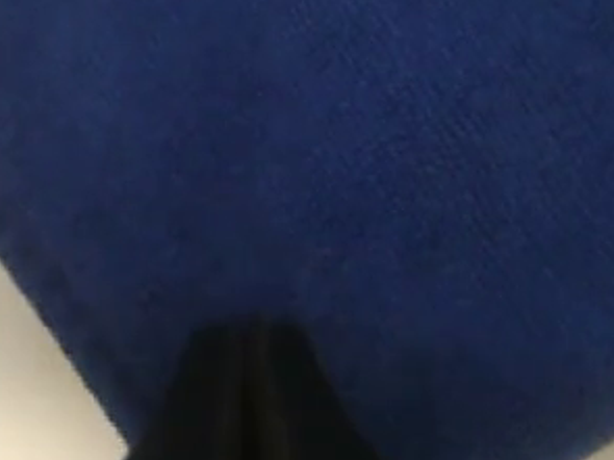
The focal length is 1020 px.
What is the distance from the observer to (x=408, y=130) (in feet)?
0.390

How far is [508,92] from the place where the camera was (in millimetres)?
119

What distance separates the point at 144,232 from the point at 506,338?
0.044m

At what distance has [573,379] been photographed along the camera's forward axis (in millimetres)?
124

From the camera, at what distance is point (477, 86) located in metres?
0.119

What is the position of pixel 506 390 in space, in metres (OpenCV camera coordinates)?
(0.023, 0.018, 0.124)

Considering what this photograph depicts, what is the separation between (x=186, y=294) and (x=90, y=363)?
0.047 ft

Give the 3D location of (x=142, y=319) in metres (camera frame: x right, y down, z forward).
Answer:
(-0.019, 0.011, 0.121)

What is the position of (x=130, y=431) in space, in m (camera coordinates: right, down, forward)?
(-0.021, 0.024, 0.124)

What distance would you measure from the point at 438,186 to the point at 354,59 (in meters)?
0.018

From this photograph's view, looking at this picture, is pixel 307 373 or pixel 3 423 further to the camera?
pixel 3 423

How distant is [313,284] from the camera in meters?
0.121

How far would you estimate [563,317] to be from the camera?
4.85 inches

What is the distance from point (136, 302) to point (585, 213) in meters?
0.053

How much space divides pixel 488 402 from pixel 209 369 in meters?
0.037

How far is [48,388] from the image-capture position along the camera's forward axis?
0.458ft

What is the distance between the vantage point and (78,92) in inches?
4.60

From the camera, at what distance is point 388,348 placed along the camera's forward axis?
12.2 centimetres

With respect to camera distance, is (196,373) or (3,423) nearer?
(196,373)

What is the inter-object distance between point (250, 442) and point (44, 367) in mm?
55
